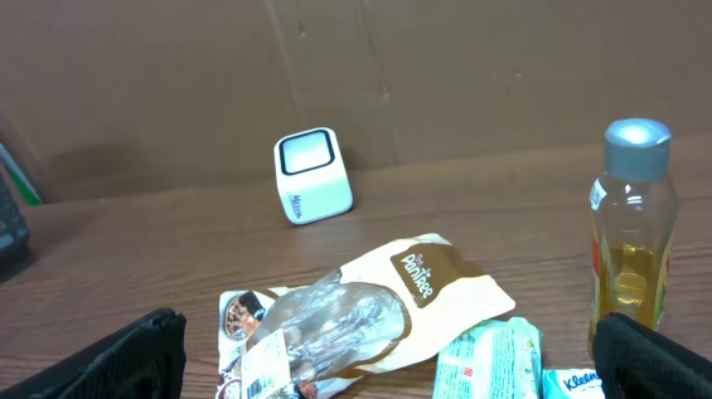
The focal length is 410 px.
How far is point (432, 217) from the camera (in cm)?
49.2
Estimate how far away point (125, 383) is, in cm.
7.5
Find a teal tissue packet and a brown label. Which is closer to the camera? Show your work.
Teal tissue packet: at (488, 361), depth: about 26.4 cm
Brown label: at (430, 266), depth: about 34.9 cm
Depths: 26.4 < 34.9
Closer: teal tissue packet
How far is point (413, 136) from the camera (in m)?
0.634
